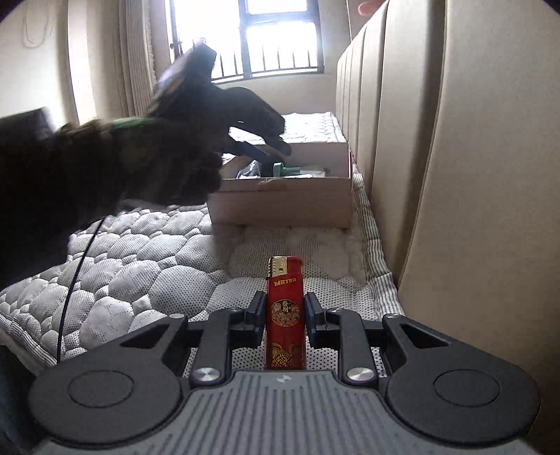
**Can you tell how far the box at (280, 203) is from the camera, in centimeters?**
34.5 centimeters, roughly.

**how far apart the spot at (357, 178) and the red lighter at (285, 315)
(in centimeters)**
It comes to 41.8 centimeters.

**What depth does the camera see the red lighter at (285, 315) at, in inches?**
It's roughly 4.6 inches from the lens.

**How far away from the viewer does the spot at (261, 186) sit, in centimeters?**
Its depth is about 33.6 centimeters.

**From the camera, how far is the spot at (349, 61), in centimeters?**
Estimated at 63.9 centimeters.

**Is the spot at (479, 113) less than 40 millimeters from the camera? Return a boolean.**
false

